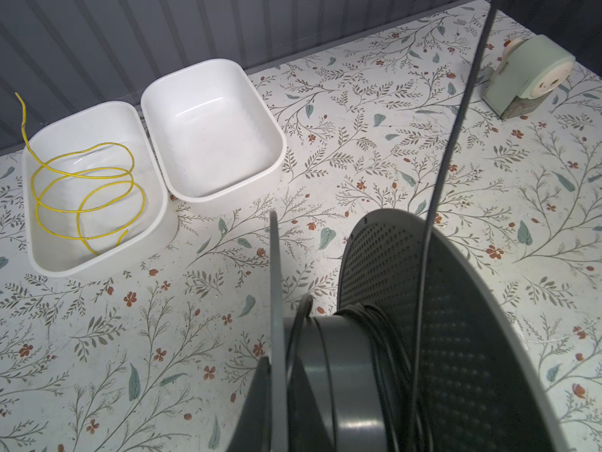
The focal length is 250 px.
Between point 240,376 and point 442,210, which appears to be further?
point 442,210

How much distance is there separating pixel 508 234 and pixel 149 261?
475 millimetres

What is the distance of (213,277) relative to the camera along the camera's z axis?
0.319m

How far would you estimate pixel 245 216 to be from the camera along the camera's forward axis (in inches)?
14.08

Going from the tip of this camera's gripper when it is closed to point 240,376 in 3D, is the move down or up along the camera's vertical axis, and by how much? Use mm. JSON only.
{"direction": "down", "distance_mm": 104}

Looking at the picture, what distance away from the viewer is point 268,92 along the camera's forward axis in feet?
1.536

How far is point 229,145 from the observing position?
1.344 feet

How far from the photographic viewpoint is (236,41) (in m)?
0.479

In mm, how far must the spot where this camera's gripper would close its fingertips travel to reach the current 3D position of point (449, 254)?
76

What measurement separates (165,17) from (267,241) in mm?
389

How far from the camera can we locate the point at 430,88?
0.474 m

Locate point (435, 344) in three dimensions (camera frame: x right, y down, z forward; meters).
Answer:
(0.051, 0.043, 0.102)

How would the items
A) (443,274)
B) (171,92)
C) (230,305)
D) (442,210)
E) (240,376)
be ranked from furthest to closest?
(171,92) > (442,210) > (230,305) > (240,376) > (443,274)

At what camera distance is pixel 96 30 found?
1.221ft

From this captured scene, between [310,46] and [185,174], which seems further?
[310,46]

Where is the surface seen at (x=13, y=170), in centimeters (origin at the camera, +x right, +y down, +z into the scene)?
(-48.7, -8.7, 38.5)

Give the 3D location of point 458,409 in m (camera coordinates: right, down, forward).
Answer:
(0.051, 0.057, 0.089)

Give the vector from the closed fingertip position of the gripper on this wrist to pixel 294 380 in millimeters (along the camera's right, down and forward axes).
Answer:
(7, -6, -14)

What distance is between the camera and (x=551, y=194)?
1.252 ft

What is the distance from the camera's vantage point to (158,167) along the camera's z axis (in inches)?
12.23

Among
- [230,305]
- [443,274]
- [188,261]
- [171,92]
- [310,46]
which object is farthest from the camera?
[310,46]

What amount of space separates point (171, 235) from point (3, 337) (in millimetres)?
230

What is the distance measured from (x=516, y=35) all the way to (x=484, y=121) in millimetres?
249

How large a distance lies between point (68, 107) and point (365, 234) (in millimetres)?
580

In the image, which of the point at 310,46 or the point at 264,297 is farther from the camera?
the point at 310,46

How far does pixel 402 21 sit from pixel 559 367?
2.019 ft

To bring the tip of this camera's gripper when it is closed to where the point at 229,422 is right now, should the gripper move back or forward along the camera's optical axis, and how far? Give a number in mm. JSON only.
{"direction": "forward", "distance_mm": 161}
